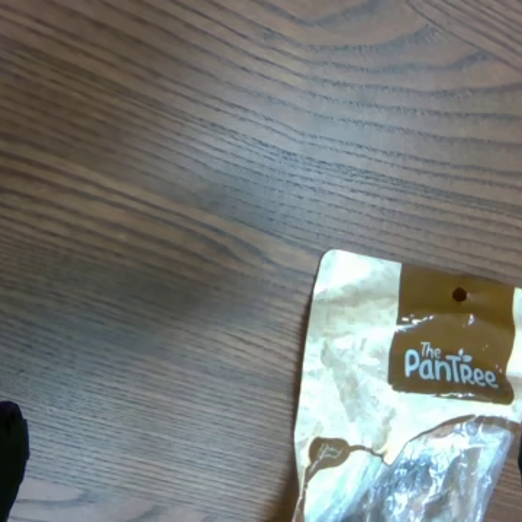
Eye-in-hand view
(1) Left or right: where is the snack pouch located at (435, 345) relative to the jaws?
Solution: Right
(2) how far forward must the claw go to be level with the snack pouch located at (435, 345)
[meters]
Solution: Around 0.141 m
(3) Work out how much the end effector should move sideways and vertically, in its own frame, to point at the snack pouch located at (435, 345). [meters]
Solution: Right 0.094 m; down 0.082 m
